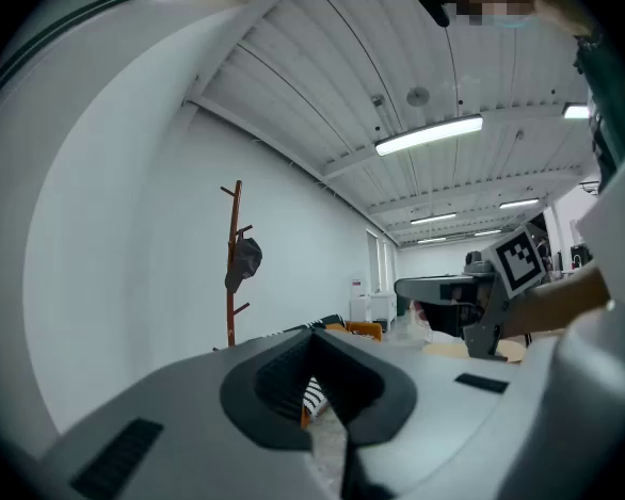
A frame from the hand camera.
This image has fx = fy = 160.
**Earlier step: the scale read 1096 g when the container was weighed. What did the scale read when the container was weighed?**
1096 g

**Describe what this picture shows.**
A wide fisheye view past a gripper shows a white room with long ceiling lights, a wooden coat rack by the wall, and another gripper device with a black-and-white square marker on the right.

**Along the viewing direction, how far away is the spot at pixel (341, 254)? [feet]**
8.3

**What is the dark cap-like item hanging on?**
It is hanging on a brown wooden coat rack with pegs.

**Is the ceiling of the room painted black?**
No, the ceiling is white.

